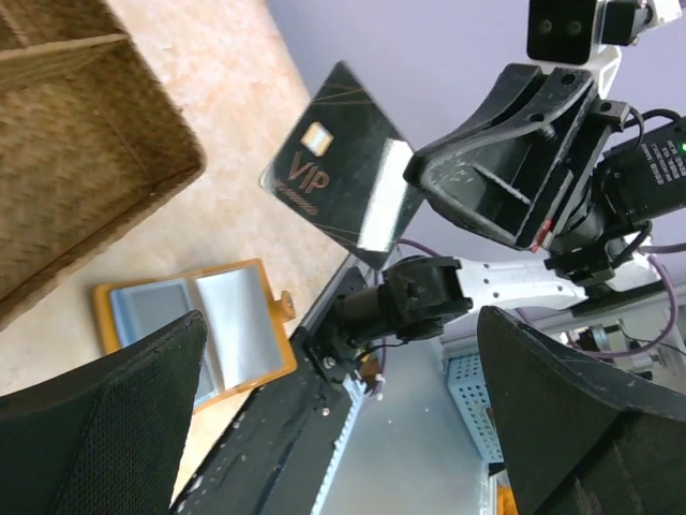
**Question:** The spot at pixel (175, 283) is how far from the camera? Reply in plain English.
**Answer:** It's about 13.9 in away.

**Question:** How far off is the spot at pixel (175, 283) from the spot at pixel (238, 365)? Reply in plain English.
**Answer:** Approximately 3.1 in.

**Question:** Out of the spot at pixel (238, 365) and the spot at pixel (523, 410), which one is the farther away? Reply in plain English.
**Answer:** The spot at pixel (238, 365) sits farther back.

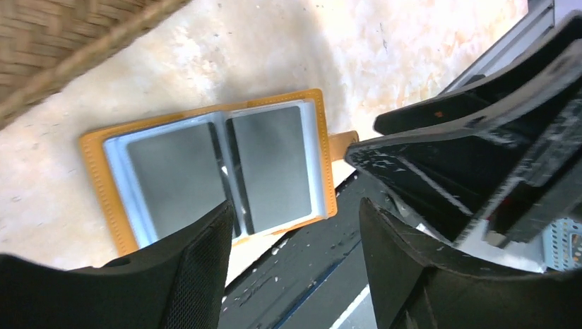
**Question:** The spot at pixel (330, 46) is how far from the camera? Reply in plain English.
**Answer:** It's about 9.7 in away.

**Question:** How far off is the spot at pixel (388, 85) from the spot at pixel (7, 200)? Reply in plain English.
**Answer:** Approximately 11.4 in.

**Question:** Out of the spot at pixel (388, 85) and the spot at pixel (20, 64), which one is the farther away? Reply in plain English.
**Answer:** The spot at pixel (388, 85) sits farther back.

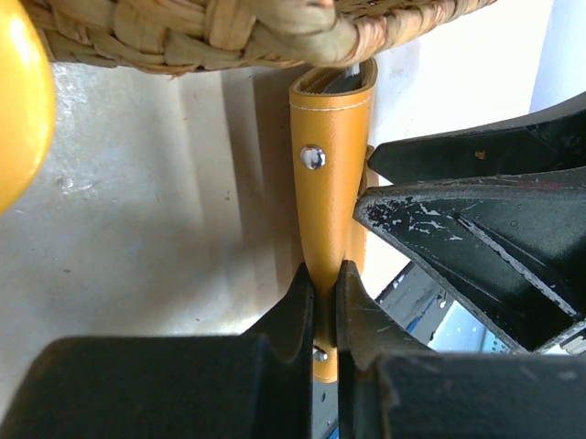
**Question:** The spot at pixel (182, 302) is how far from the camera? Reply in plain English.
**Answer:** It's about 4.8 in away.

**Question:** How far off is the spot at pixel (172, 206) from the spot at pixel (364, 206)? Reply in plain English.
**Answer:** Approximately 2.4 in.

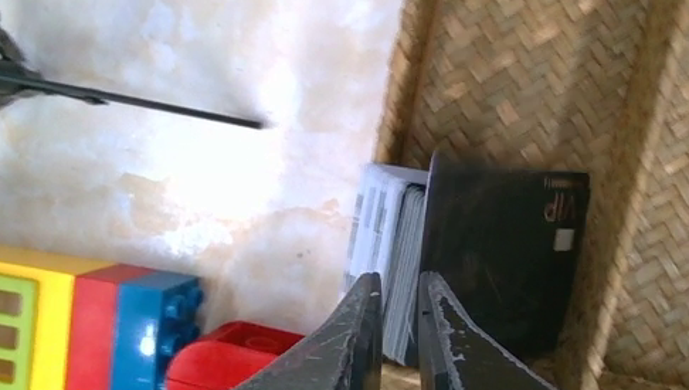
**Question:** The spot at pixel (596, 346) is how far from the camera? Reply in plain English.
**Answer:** It's about 7.4 in away.

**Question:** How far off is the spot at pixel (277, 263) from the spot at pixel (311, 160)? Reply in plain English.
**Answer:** Approximately 1.8 in.

